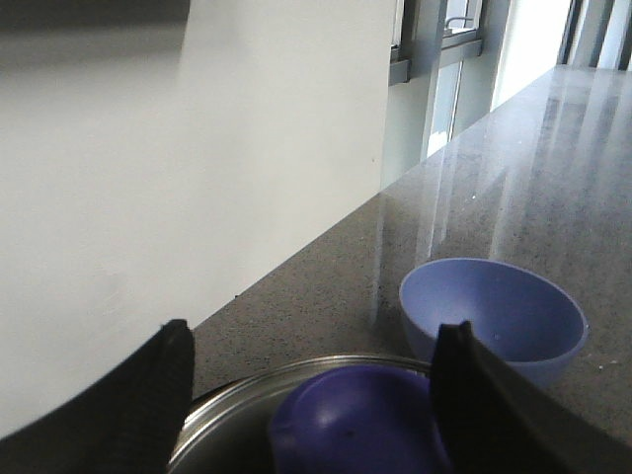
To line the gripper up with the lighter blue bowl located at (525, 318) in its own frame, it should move 200 mm right and 177 mm down.
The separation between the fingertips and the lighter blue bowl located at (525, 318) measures 399 mm.
